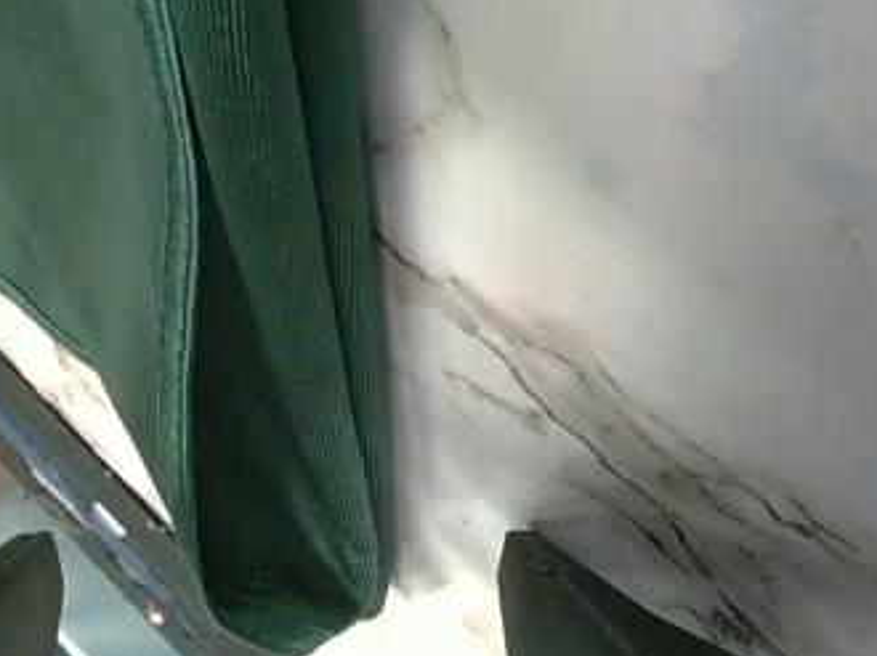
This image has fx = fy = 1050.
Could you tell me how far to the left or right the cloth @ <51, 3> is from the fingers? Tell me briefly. Roughly 3.0 centimeters left.
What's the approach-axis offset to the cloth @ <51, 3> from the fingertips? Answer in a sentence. I'd say 5.3 centimeters.
